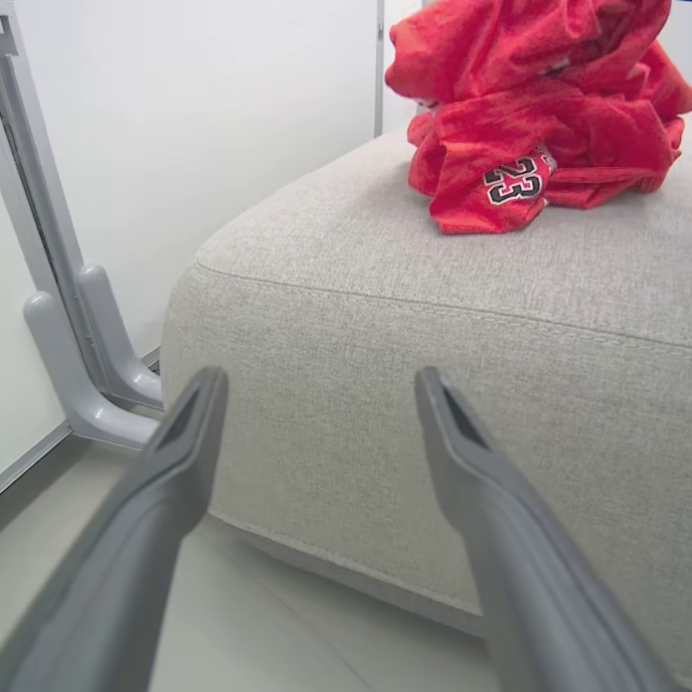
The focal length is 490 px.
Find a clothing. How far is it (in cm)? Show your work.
Pixel: (537, 111)
Opposite edges: (407, 131), (676, 69)
Size in the image = √((676 - 407)² + (131 - 69)²) = 276 px
Actual size ≈ 17.1 cm
Distance from the camera = focal length × actual size / size in the image = 490 × 17.1 / 276 = 30.4 cm
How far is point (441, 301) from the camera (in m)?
0.281
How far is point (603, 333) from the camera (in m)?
0.248
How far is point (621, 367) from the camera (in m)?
0.243
